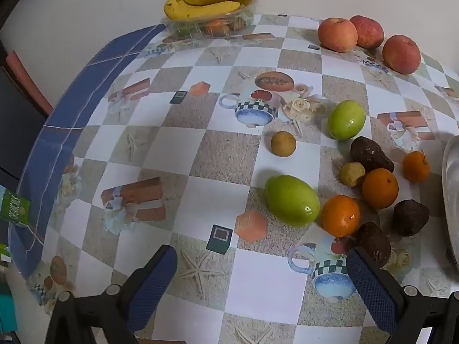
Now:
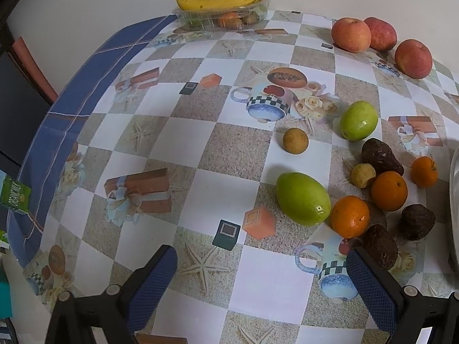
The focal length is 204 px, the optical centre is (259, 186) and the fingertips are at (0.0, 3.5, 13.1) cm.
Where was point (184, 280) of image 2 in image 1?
[181, 285]
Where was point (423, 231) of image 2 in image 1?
[417, 226]
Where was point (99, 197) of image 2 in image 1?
[96, 207]
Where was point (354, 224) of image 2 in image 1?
[344, 223]
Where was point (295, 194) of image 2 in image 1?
[284, 196]
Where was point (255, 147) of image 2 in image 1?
[244, 152]
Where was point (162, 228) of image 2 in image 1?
[158, 235]
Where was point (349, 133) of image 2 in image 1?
[336, 133]
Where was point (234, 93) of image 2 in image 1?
[223, 99]
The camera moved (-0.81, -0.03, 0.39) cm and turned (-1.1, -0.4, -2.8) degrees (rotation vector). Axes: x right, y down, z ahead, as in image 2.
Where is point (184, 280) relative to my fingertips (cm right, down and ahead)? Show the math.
In image 1: (181, 285)
Lens distortion: too large to triangulate
Estimated depth ≈ 16.4 cm
Right of the camera ≈ -6.9 cm
Down from the camera ≈ 8.6 cm
Offset = (right, down, depth) - fingertips = (-6.9, 8.6, 16.4) - (0.0, 3.5, 13.1) = (-6.9, 5.1, 3.3) cm
Between the fingers? no
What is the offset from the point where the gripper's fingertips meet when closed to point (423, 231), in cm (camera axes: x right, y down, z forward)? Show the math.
In image 1: (417, 226)
Lens distortion: too large to triangulate
Estimated depth ≈ 14.7 cm
Right of the camera ≈ 15.9 cm
Down from the camera ≈ 4.3 cm
Offset = (right, down, depth) - fingertips = (15.9, 4.3, 14.7) - (0.0, 3.5, 13.1) = (15.9, 0.8, 1.6) cm
Between the fingers? no
